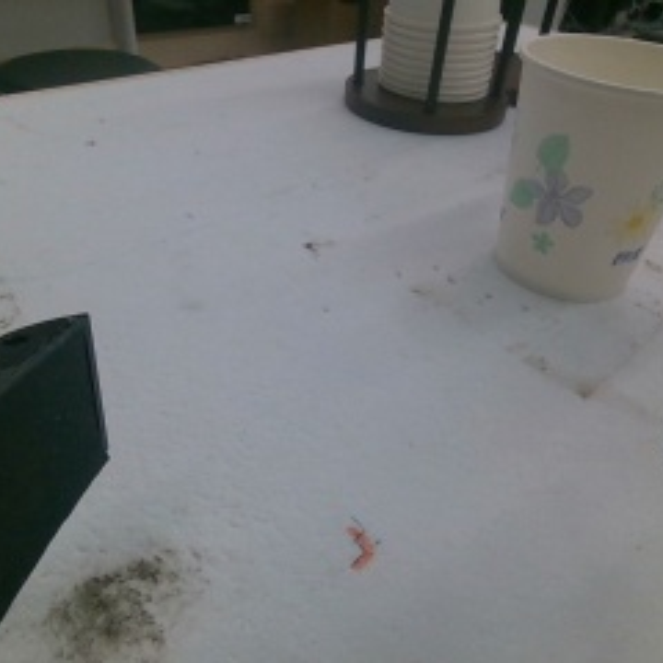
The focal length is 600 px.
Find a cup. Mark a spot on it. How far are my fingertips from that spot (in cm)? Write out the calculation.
Where the fingertips would meet: at (386, 365), depth: about 11.2 cm
Cup: at (609, 167), depth: about 19.4 cm
Forward = object depth - fingertip depth = 19.4 - 11.2 = 8.2 cm
Right of the fingertips: about 8.1 cm
Down from the fingertips: about -6.0 cm
Straight-line distance = sqrt(forward^2 + right^2 + down^2) = sqrt(8.2^2 + 8.1^2 + (-6.0)^2) = 13.0 cm
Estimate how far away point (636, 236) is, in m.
0.212
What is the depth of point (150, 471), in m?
0.151
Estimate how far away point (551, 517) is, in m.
0.147
